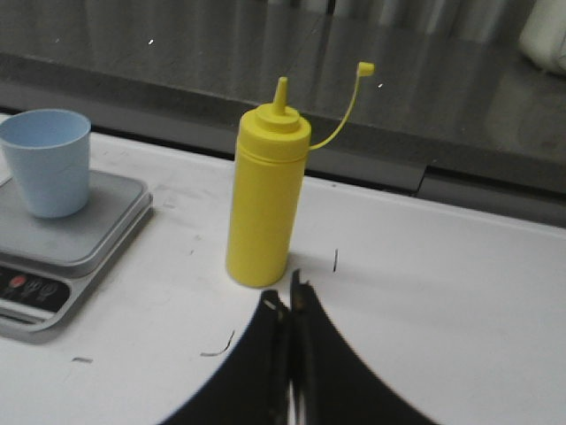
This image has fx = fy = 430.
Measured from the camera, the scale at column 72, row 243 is 401 mm away.
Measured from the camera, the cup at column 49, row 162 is 378 mm away.
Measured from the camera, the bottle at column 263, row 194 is 371 mm away.
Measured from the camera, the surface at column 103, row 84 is 598 mm away.
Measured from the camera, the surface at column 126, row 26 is 767 mm away.
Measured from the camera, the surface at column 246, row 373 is 75 mm away.
